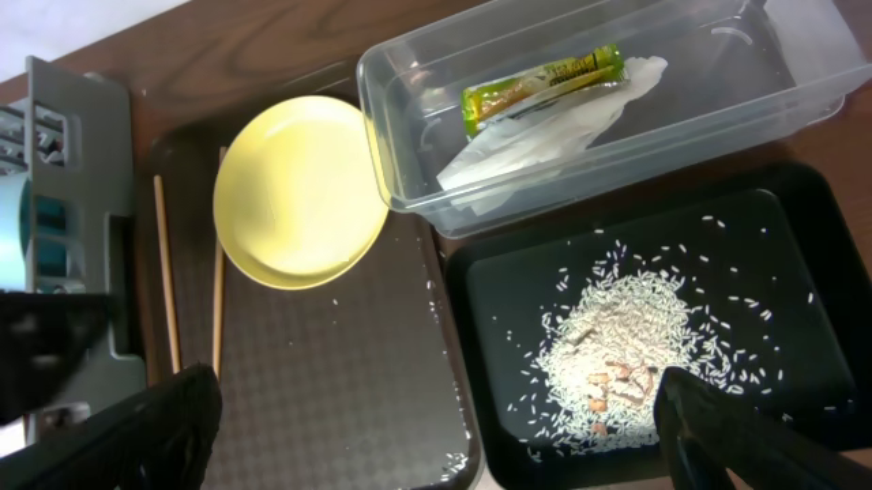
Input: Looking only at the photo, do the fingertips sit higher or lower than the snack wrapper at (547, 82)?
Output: lower
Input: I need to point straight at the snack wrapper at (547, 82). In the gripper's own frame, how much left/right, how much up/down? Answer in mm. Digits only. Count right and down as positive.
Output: [92, -41]
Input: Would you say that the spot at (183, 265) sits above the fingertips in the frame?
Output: yes
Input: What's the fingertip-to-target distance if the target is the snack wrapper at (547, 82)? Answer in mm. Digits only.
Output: 330
